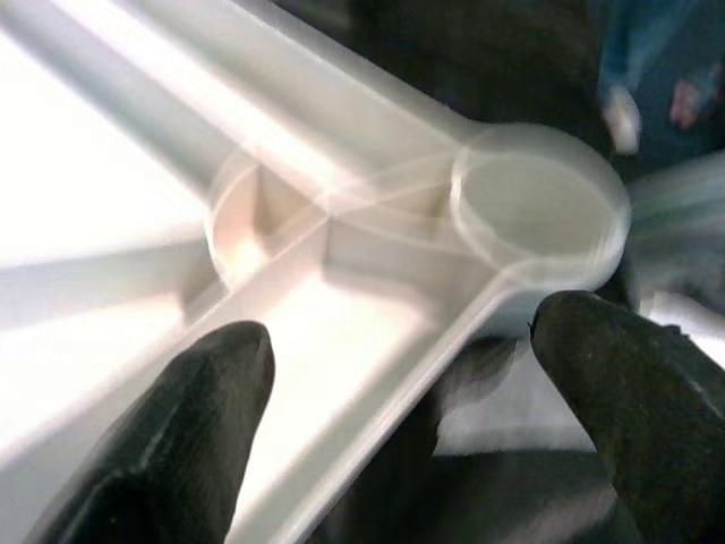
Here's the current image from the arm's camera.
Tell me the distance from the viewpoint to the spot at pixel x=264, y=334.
Roughly 3.9 inches.

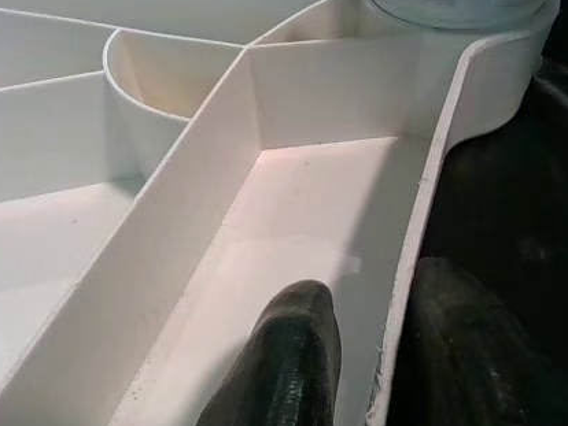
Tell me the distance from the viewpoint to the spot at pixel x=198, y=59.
Roughly 6.1 inches.

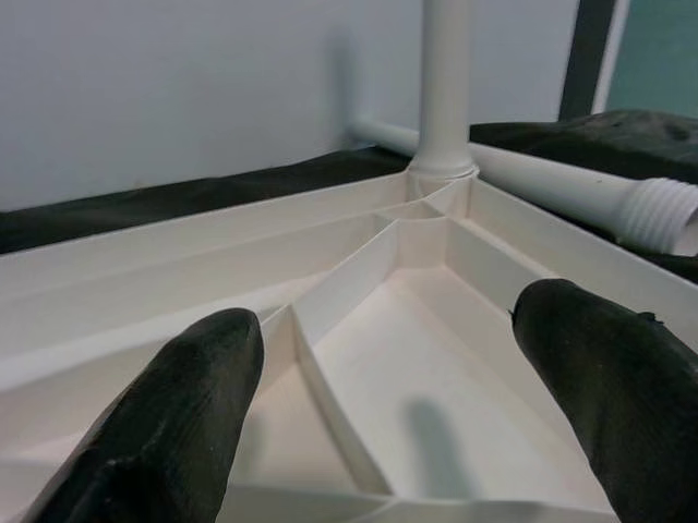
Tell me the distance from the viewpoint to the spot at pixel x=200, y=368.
Roughly 2.8 inches.

